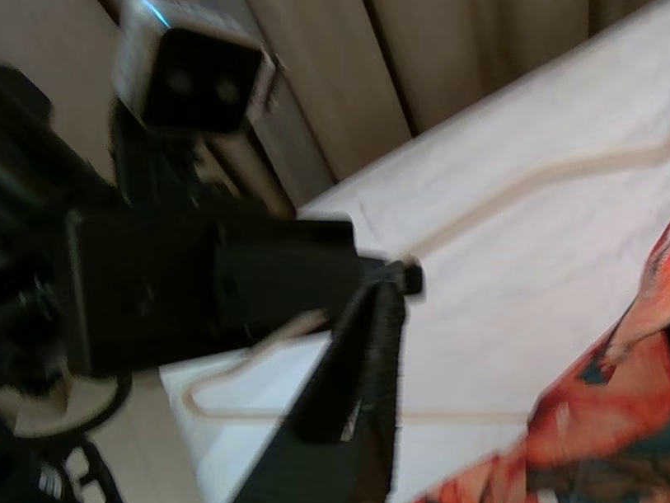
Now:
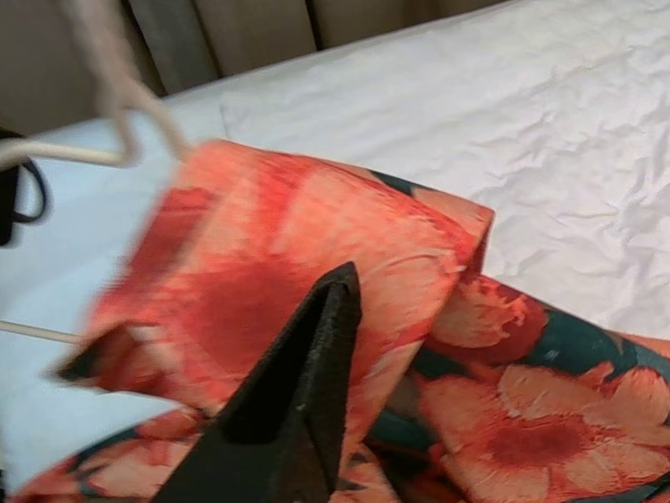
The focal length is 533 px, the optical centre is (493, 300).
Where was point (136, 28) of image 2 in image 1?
[255, 150]
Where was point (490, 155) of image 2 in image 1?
[631, 193]
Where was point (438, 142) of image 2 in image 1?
[573, 192]
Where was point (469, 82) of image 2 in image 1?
[589, 125]
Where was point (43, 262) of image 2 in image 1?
[237, 387]
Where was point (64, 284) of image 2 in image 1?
[259, 405]
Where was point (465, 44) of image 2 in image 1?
[575, 89]
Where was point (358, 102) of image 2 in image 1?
[486, 171]
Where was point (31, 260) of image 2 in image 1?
[227, 387]
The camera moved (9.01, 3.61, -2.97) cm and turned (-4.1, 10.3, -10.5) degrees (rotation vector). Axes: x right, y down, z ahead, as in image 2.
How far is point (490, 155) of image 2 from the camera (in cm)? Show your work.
Same point in image 1: (631, 193)
Lens distortion: small
With the camera's turn undone = (631, 193) rotated by (4.1, -10.3, 10.5) degrees = (554, 175)
Disparity in x = 554 - 490 = 64 px
Pixels from centre = 554 - 493 = 61 px
Depth = (focal length * move right - pixels from centre * move ahead) / disparity = (533 * 9.01 - 61 * (-2.97)) / 64 = (4802.33 - (-181.17)) / 64 = 4983.5 / 64 = 77.9 cm
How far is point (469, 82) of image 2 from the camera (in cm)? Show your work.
Same point in image 1: (589, 125)
Lens distortion: small
With the camera's turn undone = (589, 125) rotated by (4.1, -10.3, 10.5) degrees = (528, 98)
Disparity in x = 528 - 469 = 59 px
Pixels from centre = 528 - 493 = 35 px
Depth = (focal length * move right - pixels from centre * move ahead) / disparity = (533 * 9.01 - 35 * (-2.97)) / 59 = (4802.33 - (-103.95)) / 59 = 4906.28 / 59 = 83.2 cm
